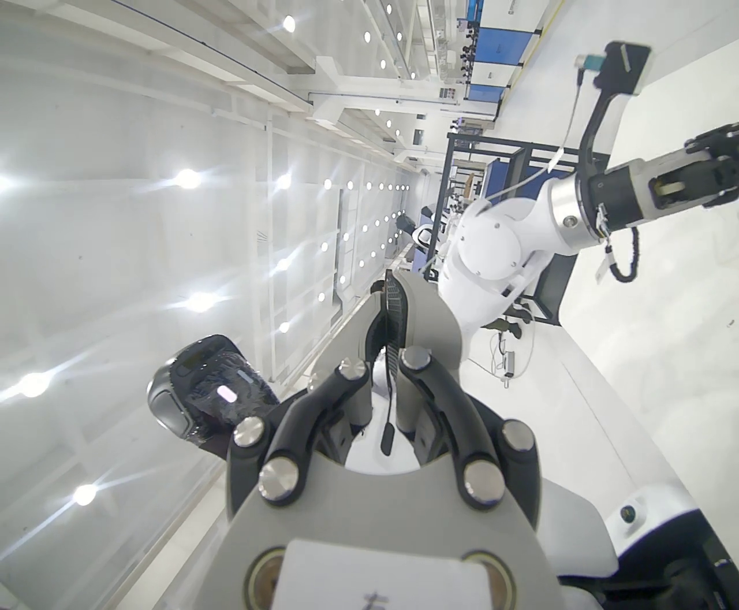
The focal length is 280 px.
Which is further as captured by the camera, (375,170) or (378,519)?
(375,170)

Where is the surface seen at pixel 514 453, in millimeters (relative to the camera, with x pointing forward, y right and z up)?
(67, 33, -40)

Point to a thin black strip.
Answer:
(388, 440)

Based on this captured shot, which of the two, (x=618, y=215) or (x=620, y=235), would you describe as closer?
(x=618, y=215)

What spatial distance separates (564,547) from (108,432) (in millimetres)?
5156

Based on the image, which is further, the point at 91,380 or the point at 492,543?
the point at 91,380

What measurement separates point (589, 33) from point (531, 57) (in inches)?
102.46

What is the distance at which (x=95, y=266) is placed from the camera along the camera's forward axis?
3120 mm

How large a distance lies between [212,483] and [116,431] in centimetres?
198.2

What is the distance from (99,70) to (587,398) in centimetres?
559.4

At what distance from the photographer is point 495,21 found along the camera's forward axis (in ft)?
13.212

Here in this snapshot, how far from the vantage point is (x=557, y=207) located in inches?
10.27

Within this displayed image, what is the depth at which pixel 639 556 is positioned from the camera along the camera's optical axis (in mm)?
654

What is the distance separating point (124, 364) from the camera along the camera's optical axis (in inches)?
137.49

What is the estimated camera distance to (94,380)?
319.2 cm

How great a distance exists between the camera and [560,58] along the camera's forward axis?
314.4 centimetres

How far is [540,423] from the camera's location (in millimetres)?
2063

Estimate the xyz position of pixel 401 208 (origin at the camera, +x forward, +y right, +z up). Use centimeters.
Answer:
(786.7, 65.9, 235.2)
